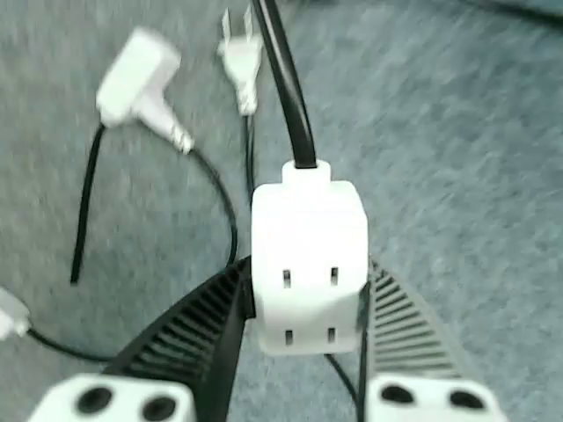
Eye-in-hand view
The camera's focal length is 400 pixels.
> pos of the loose plug relative to cam, x right, y down, z forward, in cm
(-2.3, -8.1, 22.1)
